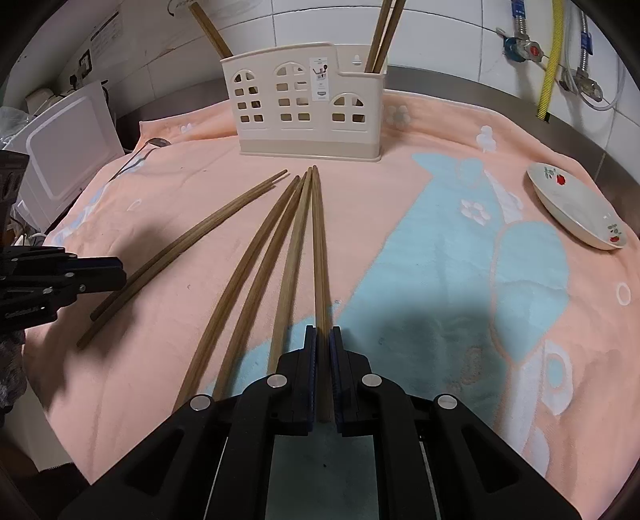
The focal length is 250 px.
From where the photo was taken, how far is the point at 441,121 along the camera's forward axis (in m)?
0.29

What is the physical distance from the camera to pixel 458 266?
15.7 centimetres

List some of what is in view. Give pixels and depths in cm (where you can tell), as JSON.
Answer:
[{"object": "small white dish", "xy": [575, 203]}, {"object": "utensil holder", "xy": [310, 107], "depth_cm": 22.9}, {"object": "single chopstick", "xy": [318, 256], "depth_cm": 16.7}]

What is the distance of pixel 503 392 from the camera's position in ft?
0.31

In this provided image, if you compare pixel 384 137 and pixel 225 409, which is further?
pixel 384 137

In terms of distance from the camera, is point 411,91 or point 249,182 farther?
point 411,91

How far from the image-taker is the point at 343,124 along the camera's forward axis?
23.8 cm

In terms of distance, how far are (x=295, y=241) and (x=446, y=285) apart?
0.362 ft

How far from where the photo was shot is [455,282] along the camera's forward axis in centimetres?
14.8

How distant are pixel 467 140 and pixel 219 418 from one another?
0.43 m

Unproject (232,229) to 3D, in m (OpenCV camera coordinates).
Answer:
(-0.073, -0.035, 0.196)

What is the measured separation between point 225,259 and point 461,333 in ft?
0.55

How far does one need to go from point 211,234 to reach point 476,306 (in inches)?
8.25

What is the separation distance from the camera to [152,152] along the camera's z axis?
0.35 m

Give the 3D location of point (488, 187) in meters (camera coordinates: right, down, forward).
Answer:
(0.203, -0.103, 0.233)

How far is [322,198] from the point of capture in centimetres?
21.8

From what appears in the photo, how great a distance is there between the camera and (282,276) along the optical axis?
0.16m
